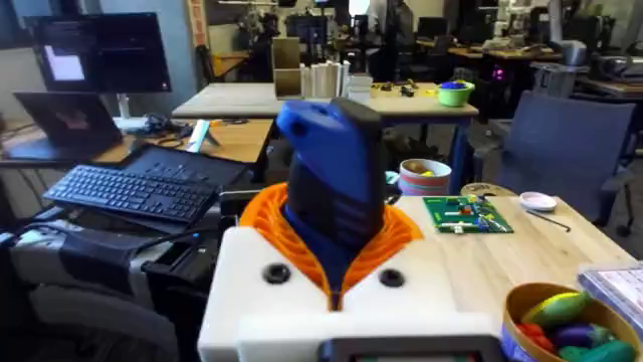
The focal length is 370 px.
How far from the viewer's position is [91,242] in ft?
1.347

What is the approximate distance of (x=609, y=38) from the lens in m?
3.408

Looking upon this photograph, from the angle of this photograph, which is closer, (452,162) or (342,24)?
(452,162)

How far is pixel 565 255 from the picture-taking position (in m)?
0.692

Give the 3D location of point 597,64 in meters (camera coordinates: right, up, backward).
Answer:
(2.270, 0.932, -3.076)

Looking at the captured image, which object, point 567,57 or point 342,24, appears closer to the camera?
point 567,57

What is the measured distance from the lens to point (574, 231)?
30.14 inches

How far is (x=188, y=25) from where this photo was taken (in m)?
2.691

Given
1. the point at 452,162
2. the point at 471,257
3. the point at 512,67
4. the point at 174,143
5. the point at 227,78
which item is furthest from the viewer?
the point at 512,67

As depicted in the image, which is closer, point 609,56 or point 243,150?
point 243,150

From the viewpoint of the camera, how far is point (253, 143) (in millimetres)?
1365

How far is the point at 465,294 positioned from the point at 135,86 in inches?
58.41

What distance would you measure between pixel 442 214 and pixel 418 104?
1.335 metres

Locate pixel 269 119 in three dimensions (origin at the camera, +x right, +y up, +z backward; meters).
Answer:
(-0.250, 0.254, -1.639)

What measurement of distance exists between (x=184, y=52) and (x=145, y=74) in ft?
4.292

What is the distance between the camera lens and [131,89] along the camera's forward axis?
152.9 centimetres

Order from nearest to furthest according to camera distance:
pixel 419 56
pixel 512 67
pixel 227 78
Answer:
pixel 227 78 < pixel 512 67 < pixel 419 56

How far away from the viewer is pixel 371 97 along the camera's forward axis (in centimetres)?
214.9

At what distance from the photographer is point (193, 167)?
0.948 metres

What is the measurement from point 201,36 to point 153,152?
2191 millimetres

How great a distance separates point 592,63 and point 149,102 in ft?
11.511

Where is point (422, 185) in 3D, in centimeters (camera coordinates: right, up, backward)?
(26.4, -2.6, -100.7)

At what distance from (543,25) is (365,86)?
2799 mm
